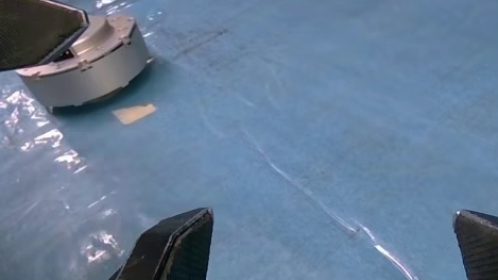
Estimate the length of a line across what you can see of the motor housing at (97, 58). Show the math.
Actual span ~ 9.3 cm
Opposite edges: (39, 103), (138, 28)
Span in the image = sqrt((138 - 39)**2 + (103 - 28)**2) = 124 px
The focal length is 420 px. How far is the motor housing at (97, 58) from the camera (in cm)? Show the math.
Distance = focal length * actual span / span in the image = 420 * 9.3 / 124 = 31.5 cm
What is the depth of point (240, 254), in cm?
18.6
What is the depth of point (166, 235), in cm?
8.2
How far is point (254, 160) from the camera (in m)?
0.234
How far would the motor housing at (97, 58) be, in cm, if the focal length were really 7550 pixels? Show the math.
Distance = focal length * actual span / span in the image = 7550 * 9.3 / 124 = 566.2 cm
